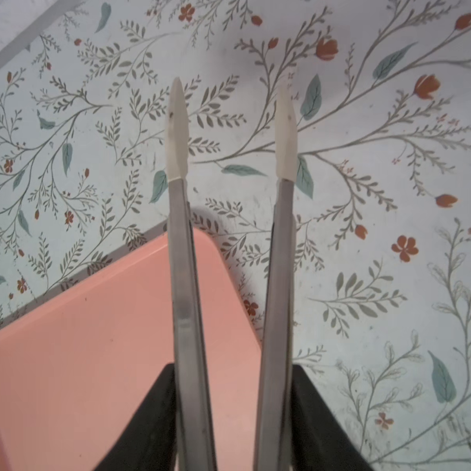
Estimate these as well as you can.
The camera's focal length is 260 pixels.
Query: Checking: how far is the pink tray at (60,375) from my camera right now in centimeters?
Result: 29.6
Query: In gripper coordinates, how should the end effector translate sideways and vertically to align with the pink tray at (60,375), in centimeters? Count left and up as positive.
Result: [19.3, -18.3]
